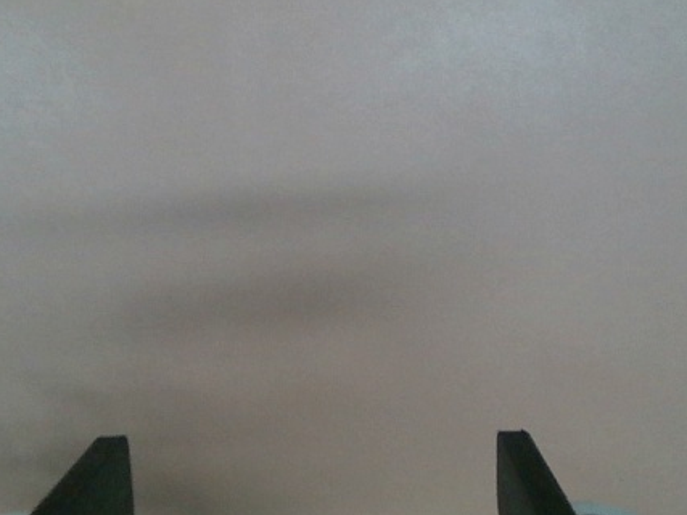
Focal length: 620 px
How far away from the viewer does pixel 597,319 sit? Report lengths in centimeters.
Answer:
The camera sees pixel 597,319 at a depth of 61.6 cm.
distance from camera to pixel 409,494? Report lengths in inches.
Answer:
Pixel 409,494 is at a depth of 26.8 in.
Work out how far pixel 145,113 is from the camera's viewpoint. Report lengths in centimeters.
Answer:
From the viewpoint of this photo, pixel 145,113 is 60.2 cm away.
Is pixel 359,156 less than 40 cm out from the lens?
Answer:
no
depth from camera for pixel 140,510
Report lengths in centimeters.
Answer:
The z-distance from the camera to pixel 140,510 is 71.5 cm.
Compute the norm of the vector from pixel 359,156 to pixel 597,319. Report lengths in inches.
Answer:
From pixel 359,156 to pixel 597,319 it is 11.2 in.
